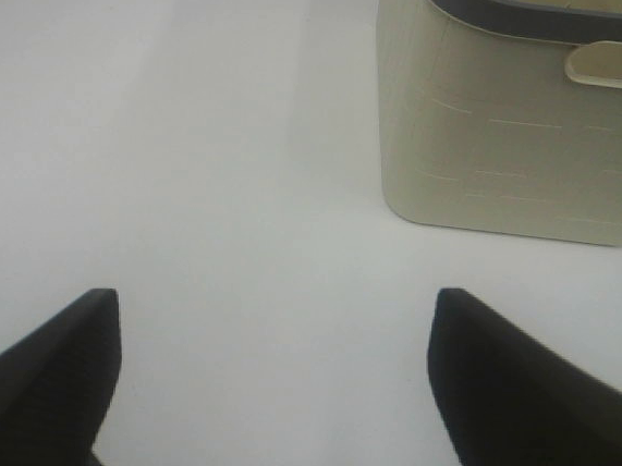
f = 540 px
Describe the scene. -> A beige, rounded container with a dark rim sits at the upper right on a plain white surface, partly out of view. Two dark gripper fingers reach in from the bottom of the photo, with nothing between them but the bare surface.
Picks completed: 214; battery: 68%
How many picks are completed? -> 214 picks have been completed.
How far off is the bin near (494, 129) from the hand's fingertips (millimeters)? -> Around 272 millimeters to the bin near (494, 129).
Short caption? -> Beige container on a white surface
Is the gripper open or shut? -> Open
